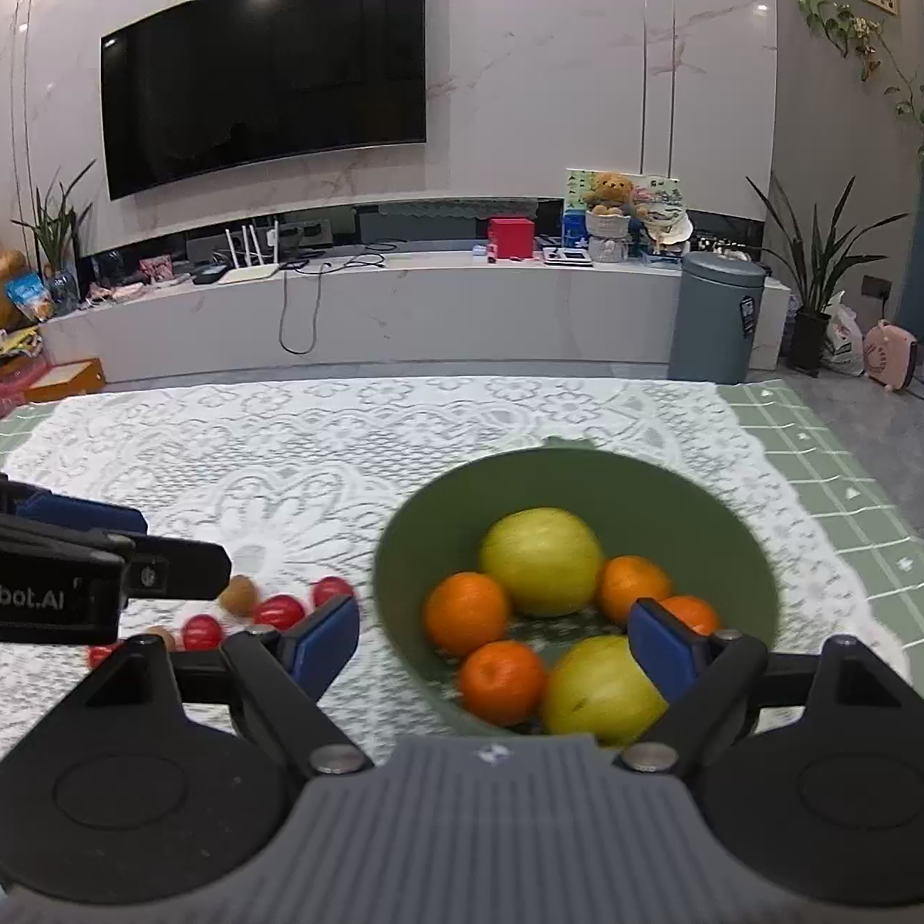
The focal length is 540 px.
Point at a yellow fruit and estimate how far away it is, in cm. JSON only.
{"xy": [544, 556], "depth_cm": 28.4}
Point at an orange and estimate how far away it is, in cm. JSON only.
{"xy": [465, 608], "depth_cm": 26.9}
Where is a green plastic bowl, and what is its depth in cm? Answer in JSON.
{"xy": [639, 508], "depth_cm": 31.4}
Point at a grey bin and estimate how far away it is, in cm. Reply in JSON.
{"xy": [722, 290], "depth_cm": 128.7}
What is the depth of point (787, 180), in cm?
148.6
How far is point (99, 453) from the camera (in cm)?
47.9
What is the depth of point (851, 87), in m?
1.232
